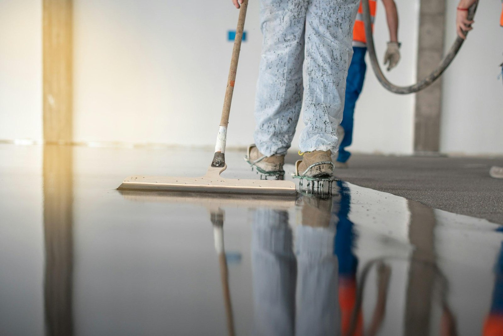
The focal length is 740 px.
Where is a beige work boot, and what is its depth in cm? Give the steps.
Pixel: (315, 164)
Opposite edges: (295, 168), (332, 162)
Apparent size = sqrt((332 - 295)^2 + (168 - 162)^2) = 37 px
Actual size: about 13.0 cm
Distance from the camera = focal length * actual size / apparent size = 740 * 13.0 / 37 = 260.0 cm
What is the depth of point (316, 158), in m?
2.533
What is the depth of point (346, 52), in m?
2.715
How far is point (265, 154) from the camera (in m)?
2.911
